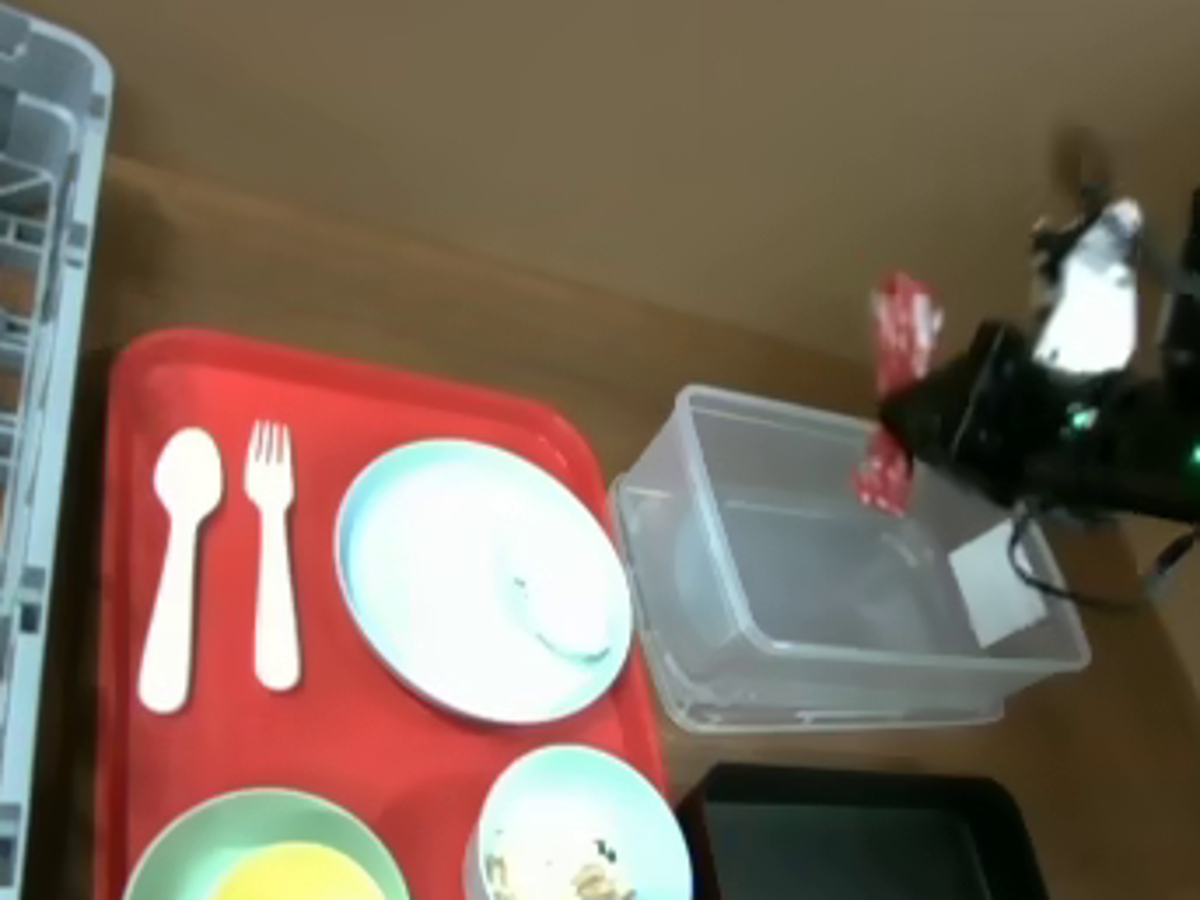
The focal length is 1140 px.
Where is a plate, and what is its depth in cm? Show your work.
Location: (481, 572)
Endpoints: (368, 468), (595, 696)
Size in pixels = √((595 - 368)² + (696 - 468)²) = 322 px
True size ≈ 18.2 cm
Depth = focal length × true size / size in pixels = 1140 × 18.2 / 322 = 64.4 cm
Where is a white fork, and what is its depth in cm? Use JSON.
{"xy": [271, 435], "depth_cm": 62.5}
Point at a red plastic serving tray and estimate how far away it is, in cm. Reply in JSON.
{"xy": [341, 740], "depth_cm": 56.6}
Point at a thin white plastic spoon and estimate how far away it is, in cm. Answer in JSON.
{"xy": [187, 481], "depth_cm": 58.2}
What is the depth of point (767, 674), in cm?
66.5
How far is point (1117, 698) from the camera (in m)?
0.948
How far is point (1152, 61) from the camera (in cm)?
77.1
